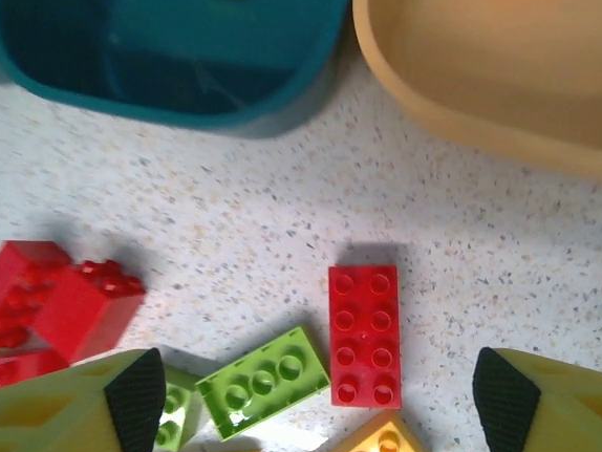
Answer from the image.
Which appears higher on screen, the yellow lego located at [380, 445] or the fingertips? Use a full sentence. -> The fingertips are higher in the image.
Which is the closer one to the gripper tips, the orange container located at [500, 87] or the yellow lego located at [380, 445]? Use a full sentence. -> If you compare the orange container located at [500, 87] and the yellow lego located at [380, 445], the one nearest the gripper jaws is the yellow lego.
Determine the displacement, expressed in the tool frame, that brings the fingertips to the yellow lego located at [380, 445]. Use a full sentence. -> It's 2.8 cm to the right, 9.5 cm down and 4.7 cm forward in the gripper's frame.
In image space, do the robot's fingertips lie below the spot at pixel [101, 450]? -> No.
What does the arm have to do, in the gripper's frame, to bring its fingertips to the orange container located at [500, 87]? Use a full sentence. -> Go 8.8 cm to the right, 4.1 cm up and 13.6 cm forward.
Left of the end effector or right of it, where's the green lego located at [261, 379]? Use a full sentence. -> With respect to the fingers, the green lego located at [261, 379] is located on the left.
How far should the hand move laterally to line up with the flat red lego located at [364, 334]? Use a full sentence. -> The arm's lateral step to align the jaws with the flat red lego located at [364, 334] is 2.1 cm to the right.
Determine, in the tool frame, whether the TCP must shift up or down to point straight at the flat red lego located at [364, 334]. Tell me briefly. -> Go down.
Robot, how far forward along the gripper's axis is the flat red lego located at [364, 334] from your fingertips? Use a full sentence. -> The remaining forward travel before the fingers are even with the flat red lego located at [364, 334] is 7.4 cm.
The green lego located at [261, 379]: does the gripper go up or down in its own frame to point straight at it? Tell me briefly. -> It's down in the gripper's frame.
